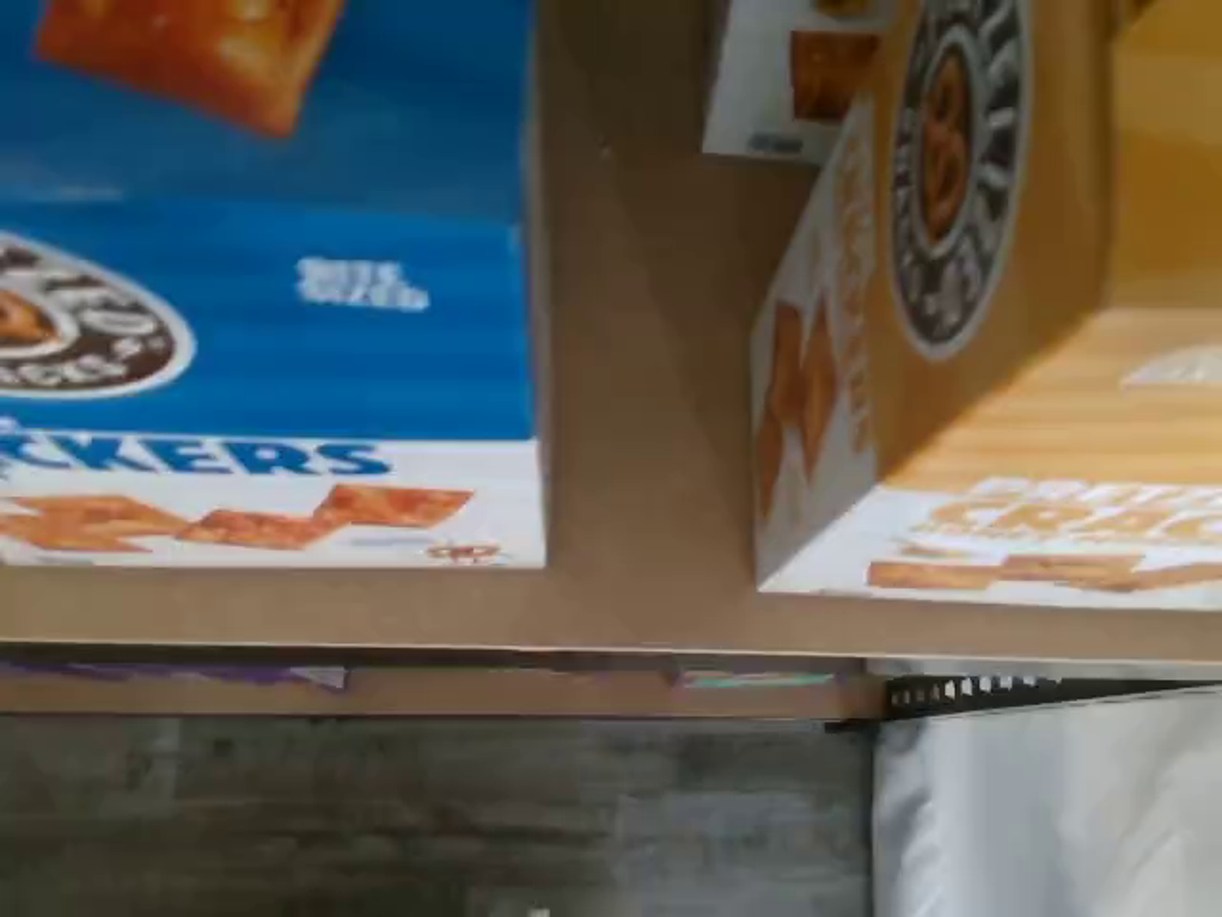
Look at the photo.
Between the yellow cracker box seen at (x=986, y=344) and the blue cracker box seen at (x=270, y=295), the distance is 8.3 cm.
